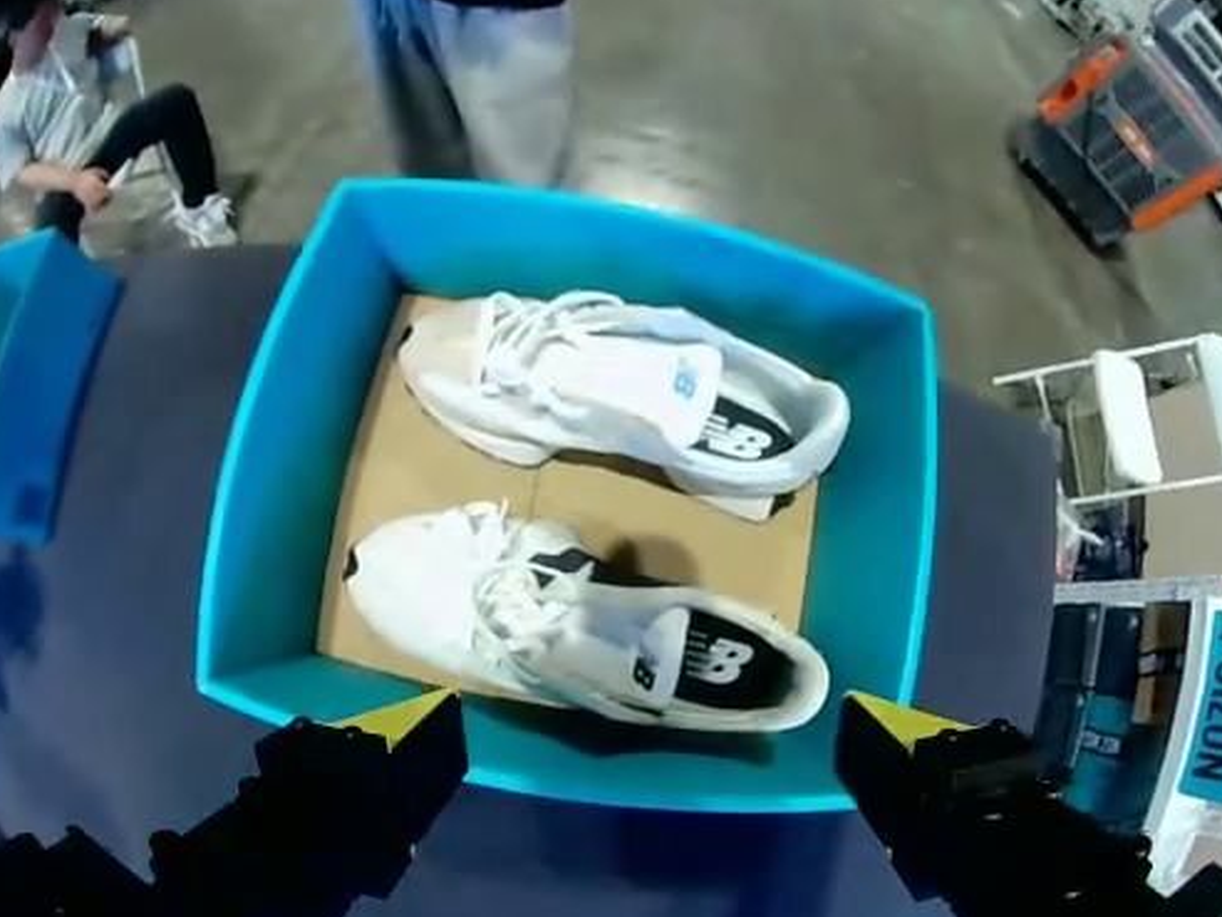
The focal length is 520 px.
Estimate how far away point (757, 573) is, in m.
0.378
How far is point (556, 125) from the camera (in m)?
0.595
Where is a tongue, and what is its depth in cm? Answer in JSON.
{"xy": [655, 382], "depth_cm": 28.0}
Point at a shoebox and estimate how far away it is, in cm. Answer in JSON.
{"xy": [848, 576], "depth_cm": 32.4}
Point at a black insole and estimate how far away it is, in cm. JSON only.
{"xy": [737, 434], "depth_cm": 34.1}
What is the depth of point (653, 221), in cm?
25.5
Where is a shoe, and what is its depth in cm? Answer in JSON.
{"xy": [489, 596], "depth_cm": 25.8}
